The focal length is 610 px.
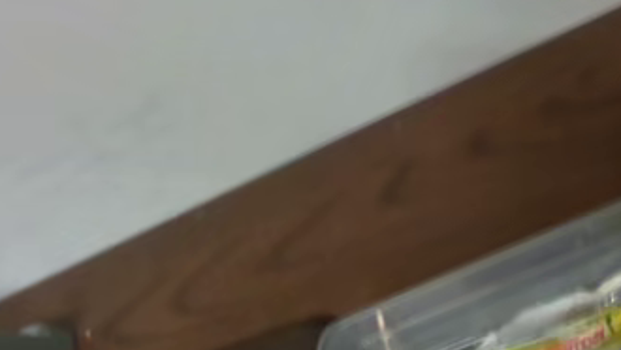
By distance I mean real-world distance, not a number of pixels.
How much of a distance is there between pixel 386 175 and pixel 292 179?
0.110 m

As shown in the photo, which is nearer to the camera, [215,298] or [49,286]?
[215,298]

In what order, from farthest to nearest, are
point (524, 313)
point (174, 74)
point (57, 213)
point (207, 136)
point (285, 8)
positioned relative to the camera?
point (57, 213), point (207, 136), point (174, 74), point (285, 8), point (524, 313)

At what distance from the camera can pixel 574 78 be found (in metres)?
0.537

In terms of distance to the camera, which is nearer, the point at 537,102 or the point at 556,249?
the point at 556,249

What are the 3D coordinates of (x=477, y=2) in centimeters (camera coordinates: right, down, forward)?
(14.9, -15.4, 53.2)

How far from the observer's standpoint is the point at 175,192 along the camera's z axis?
68.3cm

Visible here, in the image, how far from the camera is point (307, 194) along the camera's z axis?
2.072 ft

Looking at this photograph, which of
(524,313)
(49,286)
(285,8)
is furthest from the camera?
(49,286)

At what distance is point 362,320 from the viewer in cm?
41.4

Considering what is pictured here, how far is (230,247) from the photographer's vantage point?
65.0 cm

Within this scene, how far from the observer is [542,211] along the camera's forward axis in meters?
0.489

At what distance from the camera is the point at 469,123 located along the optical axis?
573 mm

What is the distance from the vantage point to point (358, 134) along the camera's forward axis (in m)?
0.637

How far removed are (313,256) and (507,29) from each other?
0.284 metres

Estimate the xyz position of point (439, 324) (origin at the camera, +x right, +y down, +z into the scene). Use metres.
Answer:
(0.096, 0.111, 0.443)

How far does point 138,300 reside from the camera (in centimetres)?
67.7

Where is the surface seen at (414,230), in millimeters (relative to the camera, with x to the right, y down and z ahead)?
(95, 50, 545)

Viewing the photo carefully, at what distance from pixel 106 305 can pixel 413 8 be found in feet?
1.486

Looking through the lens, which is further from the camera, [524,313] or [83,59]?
[83,59]

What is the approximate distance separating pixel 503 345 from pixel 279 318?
8.92 inches

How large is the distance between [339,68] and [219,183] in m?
0.196

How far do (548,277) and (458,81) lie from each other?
0.259 metres
